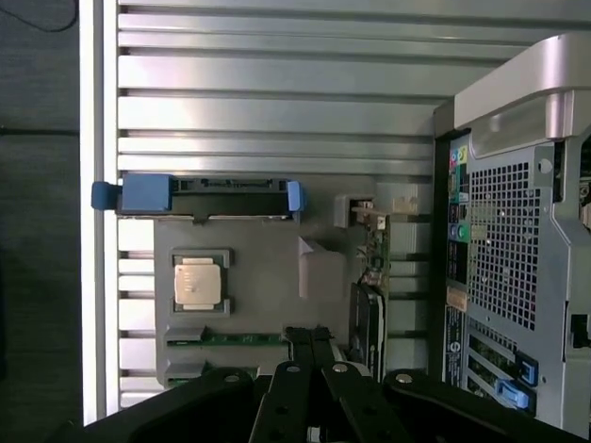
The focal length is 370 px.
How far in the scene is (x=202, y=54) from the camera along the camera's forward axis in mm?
367

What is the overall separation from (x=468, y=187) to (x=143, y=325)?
0.34 metres

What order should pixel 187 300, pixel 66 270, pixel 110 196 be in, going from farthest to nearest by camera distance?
pixel 66 270 → pixel 187 300 → pixel 110 196

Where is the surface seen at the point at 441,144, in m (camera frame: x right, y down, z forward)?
(0.141, -0.074, 0.358)

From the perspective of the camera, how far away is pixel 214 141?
1.203 feet

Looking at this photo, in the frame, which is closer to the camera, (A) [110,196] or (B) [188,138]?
(A) [110,196]

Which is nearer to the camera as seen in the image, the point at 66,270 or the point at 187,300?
the point at 187,300

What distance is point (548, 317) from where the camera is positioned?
22.4 centimetres

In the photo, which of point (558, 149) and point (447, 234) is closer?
point (558, 149)

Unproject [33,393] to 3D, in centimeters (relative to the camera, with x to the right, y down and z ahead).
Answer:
(-87.1, 57.3, 120.8)

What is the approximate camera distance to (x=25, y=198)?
119.7 centimetres

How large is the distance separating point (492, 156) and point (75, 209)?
1261 millimetres

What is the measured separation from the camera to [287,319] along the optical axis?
1.201 ft

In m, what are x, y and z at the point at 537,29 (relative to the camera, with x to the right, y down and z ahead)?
(0.245, -0.194, 0.375)

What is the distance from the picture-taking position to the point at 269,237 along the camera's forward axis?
364 millimetres

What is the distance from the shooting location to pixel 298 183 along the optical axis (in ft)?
0.67

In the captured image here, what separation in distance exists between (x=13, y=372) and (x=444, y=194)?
57.91 inches

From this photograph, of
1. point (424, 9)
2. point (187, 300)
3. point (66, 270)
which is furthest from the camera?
point (66, 270)

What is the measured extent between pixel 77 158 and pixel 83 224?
3.262ft

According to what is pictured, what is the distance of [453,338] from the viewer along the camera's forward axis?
36.4 centimetres

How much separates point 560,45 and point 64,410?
5.059ft

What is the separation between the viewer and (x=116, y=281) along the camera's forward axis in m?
0.37

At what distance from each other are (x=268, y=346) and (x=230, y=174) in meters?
0.17
